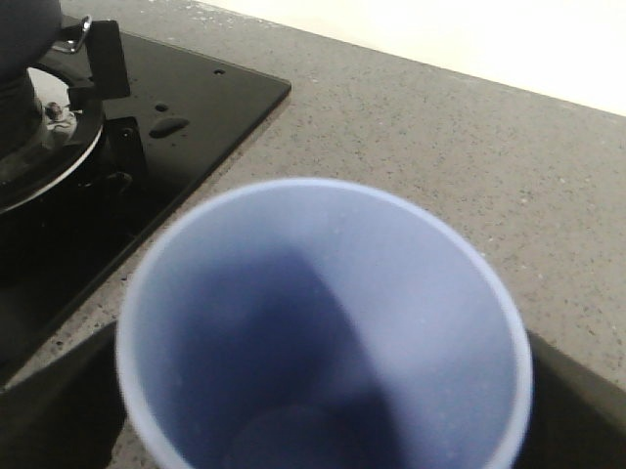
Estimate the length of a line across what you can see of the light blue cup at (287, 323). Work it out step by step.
Physical size ≈ 8.0 cm
Endpoints: (119, 323), (521, 323)
Apparent size = 521 - 119 = 402 px
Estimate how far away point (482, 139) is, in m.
0.341
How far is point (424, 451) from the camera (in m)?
0.125
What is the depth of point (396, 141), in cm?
33.2
